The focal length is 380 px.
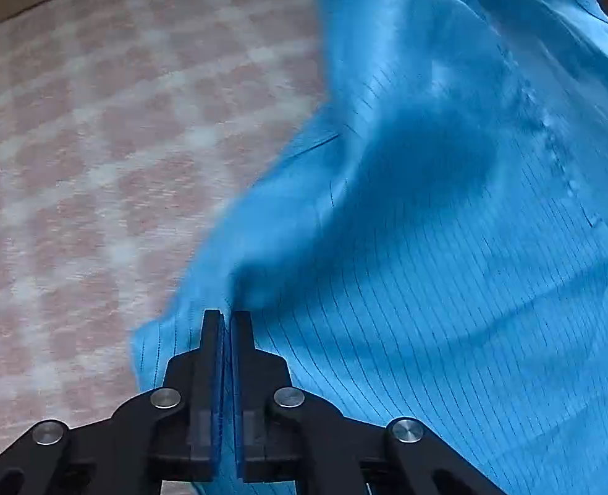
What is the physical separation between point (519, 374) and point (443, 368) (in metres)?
0.04

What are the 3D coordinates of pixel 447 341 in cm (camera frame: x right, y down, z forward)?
(5.4, 3.5, 13.1)

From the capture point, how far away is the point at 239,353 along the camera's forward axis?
91mm

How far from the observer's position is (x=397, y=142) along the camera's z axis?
0.407 ft

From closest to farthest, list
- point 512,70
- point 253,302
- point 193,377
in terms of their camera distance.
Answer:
point 193,377
point 253,302
point 512,70

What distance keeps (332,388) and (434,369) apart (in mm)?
39

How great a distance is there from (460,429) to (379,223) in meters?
0.09

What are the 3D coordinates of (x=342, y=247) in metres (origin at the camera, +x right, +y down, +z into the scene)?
(0.013, 0.000, 0.128)

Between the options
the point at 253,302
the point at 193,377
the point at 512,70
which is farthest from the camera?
the point at 512,70

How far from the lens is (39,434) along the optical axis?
5.4cm

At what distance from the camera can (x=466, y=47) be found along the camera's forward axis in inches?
5.62

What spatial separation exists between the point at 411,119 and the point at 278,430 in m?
0.10

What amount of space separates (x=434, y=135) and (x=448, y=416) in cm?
10.3

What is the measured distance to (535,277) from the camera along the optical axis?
0.466ft

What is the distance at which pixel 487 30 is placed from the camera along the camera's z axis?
14.7 cm

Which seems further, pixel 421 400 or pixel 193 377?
pixel 421 400

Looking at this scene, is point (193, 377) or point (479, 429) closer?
point (193, 377)

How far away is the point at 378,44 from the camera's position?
0.12m

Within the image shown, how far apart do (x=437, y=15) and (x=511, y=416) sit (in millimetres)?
167

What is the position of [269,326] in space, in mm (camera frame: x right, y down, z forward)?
(-10, 25, 120)

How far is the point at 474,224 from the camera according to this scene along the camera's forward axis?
0.14 metres

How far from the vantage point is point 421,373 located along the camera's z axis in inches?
5.03
